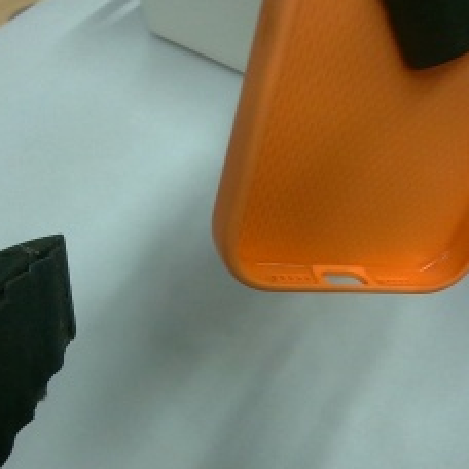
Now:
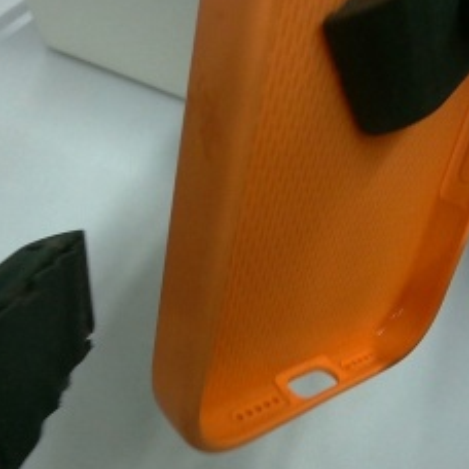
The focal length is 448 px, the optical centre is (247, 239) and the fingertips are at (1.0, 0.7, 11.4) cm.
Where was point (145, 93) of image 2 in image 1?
[235, 78]
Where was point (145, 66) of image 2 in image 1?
[242, 54]
